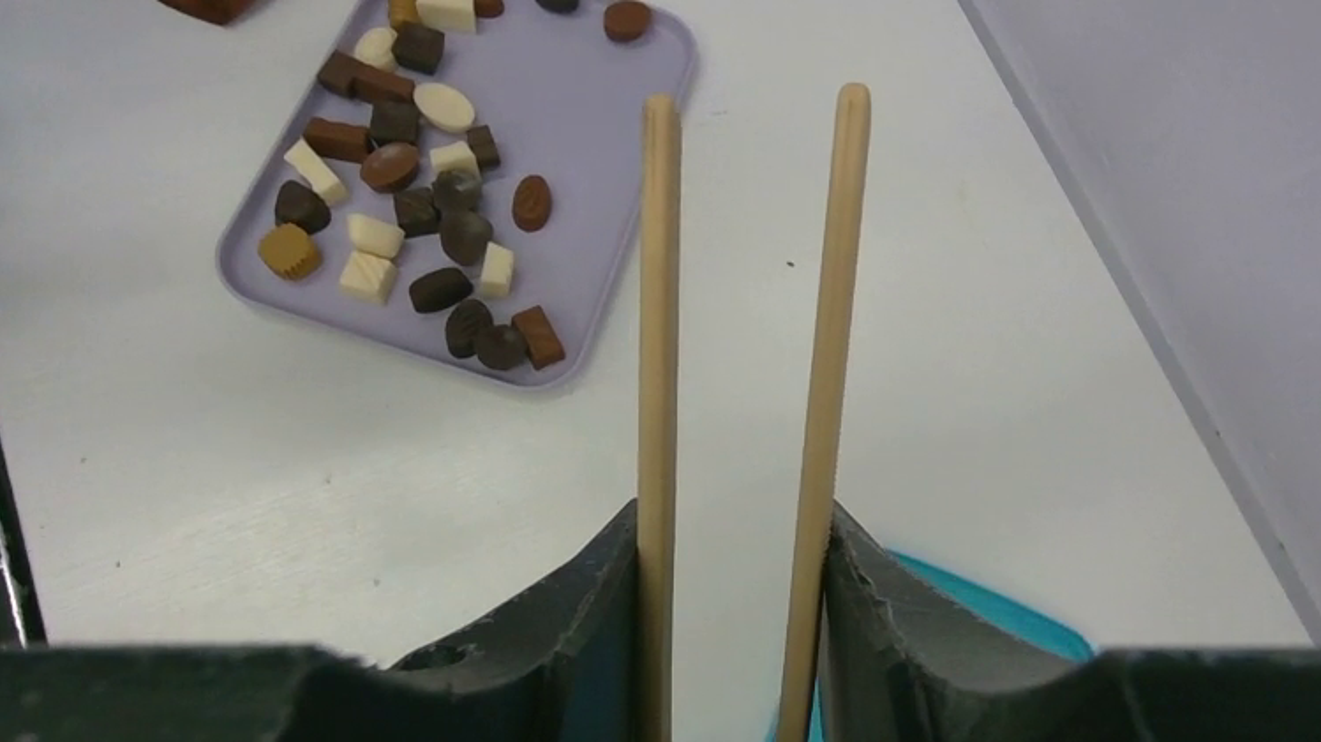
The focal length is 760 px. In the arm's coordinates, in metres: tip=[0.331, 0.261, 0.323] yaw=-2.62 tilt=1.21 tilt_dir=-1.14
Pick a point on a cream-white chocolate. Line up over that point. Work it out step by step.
Cream-white chocolate: at (300, 157)
Spot straight below the gripper: (620, 618)
Gap right in the picture ≈ -0.205 m
Gap up in the picture ≈ 0.265 m
Picture right, in the arm's axes = (cos(yaw), sin(yaw)) = (cos(-2.62), sin(-2.62)) = (-0.867, -0.498)
Picture up, in the arm's axes = (-sin(yaw), cos(yaw)) = (0.498, -0.867)
Move = gap right × picture right + gap up × picture up = -0.205 × (-0.867, -0.498) + 0.265 × (0.498, -0.867) = (0.310, -0.128) m
New position = tip + move = (0.331, 0.261) + (0.310, -0.128) = (0.641, 0.133) m
Distance to move = √(0.310² + (-0.128)²) = 0.335 m
Lined up before moving (within 0.02 m)? 0.335 ≥ 0.02, so no
